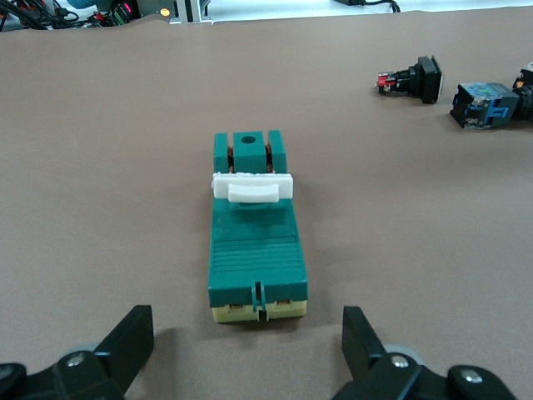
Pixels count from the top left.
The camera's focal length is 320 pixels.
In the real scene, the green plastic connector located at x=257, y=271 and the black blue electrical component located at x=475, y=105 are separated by 263 millimetres, point to point.
